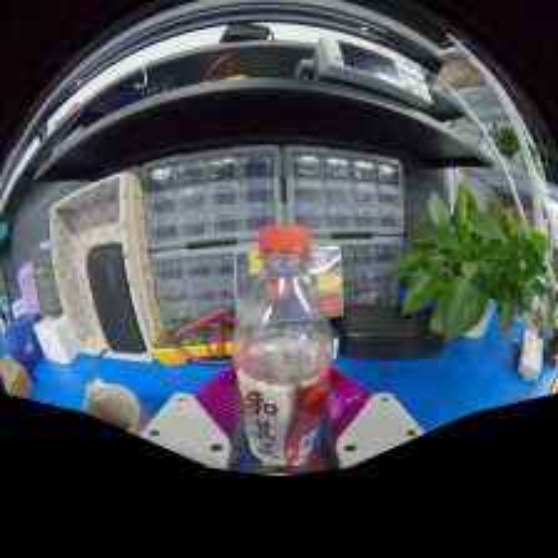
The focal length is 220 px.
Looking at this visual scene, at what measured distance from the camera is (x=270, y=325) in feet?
0.320

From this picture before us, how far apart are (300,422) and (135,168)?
48.4cm

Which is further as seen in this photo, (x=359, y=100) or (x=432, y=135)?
(x=432, y=135)

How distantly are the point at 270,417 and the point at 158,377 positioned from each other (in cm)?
30.7

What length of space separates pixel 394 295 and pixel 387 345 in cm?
21.0

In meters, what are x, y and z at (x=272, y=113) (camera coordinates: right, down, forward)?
(-0.014, -0.299, 0.312)

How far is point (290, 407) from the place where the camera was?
3.79 inches

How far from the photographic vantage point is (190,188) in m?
0.357

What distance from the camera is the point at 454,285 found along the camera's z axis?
244mm

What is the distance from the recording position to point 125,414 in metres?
0.146

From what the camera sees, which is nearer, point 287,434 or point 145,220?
point 287,434

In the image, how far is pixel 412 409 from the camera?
21.4 cm

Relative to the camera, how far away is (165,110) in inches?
8.60

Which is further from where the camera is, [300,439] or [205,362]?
[205,362]

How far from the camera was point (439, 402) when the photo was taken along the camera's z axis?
20.7cm

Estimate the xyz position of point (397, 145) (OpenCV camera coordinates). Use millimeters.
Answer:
(321, -363, 448)

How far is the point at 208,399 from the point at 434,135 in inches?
21.58

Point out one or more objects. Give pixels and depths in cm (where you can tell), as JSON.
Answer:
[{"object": "plant", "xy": [474, 262]}, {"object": "upright red-capped bottle", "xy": [282, 349], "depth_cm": 9.3}, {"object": "blue desk", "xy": [437, 379], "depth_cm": 25.3}]
